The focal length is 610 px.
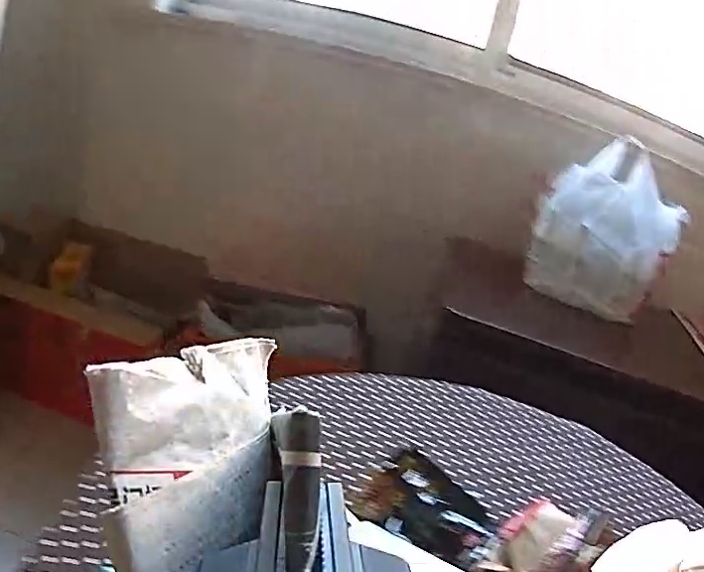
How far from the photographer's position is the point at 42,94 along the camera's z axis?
129.5 centimetres

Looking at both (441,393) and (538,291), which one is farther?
(538,291)

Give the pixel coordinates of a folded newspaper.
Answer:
(182, 452)

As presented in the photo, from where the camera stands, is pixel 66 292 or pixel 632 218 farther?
pixel 66 292

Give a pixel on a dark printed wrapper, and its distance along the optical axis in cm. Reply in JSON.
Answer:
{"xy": [430, 501], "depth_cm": 37.5}

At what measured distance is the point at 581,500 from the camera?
0.459 meters

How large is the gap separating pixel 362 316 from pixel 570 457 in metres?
0.724

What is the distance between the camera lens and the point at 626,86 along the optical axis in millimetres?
1238

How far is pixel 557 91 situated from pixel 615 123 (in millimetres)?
140

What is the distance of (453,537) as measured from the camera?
350 mm

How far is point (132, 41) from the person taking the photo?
1234 millimetres

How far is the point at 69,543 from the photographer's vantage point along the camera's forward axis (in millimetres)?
293

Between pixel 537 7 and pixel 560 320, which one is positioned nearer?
pixel 560 320

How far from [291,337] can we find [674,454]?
0.739 metres

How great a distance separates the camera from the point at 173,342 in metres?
1.205

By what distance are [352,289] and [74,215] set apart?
0.702m

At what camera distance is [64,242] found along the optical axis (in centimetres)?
134.9

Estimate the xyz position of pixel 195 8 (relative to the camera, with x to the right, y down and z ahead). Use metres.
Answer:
(-0.343, -0.641, 1.274)

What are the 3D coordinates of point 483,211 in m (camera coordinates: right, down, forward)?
(0.272, -0.158, 1.257)
